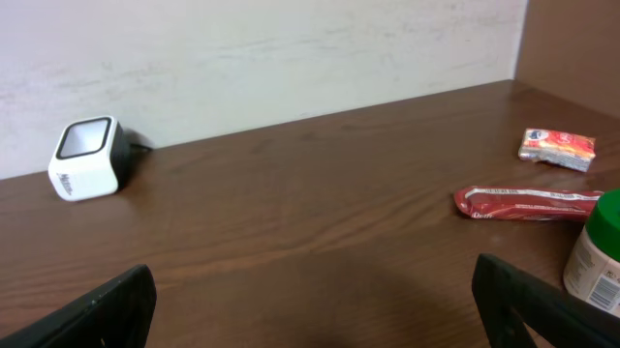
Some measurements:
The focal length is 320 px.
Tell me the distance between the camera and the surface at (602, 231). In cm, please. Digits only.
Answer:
21.6
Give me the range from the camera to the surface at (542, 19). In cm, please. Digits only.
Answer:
57.8
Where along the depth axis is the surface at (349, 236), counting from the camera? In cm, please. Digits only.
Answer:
34.5
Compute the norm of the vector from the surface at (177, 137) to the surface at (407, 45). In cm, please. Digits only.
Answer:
47.2
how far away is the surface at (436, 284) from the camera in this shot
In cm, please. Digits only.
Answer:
28.0
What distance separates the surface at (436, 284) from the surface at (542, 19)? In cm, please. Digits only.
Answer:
58.3
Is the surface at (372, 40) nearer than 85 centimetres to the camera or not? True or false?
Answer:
true
